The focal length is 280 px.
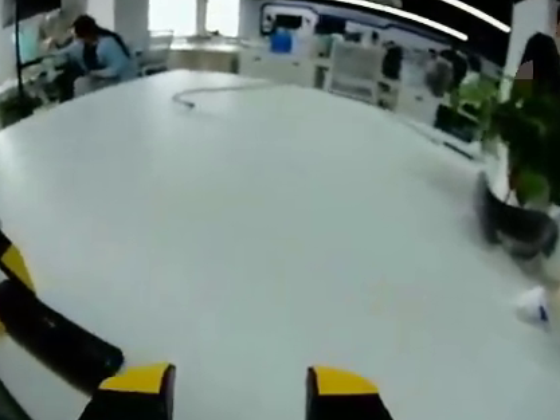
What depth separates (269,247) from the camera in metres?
0.28

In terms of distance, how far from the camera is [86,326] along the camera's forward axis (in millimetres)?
170

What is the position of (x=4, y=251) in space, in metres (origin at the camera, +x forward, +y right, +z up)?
(0.151, -0.225, -0.031)

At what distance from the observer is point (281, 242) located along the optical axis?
291mm

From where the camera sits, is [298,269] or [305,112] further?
[305,112]

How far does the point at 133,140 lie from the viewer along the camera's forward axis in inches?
17.95

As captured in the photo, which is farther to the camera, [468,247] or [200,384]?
[468,247]

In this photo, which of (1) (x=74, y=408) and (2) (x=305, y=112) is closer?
(1) (x=74, y=408)

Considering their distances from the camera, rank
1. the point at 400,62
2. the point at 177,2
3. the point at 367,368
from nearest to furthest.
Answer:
the point at 367,368, the point at 400,62, the point at 177,2

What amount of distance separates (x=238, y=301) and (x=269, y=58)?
267.9 centimetres

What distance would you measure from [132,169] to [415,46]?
5.48m

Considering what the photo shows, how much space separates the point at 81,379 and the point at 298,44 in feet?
11.04

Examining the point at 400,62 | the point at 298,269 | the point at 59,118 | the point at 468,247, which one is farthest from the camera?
the point at 400,62

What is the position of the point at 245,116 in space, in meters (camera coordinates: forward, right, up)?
(0.626, -0.075, 0.217)

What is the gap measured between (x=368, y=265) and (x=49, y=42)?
2.51m

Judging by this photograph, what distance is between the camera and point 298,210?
344mm

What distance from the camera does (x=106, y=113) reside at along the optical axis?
58.6 centimetres

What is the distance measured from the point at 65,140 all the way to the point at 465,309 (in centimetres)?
70.4

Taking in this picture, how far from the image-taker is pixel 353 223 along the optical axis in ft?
1.12

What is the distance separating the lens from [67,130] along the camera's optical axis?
482 millimetres

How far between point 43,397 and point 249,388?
0.489 feet

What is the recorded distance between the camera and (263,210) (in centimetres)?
33.3

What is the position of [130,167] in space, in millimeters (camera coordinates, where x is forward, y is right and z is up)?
(376, -217, 67)
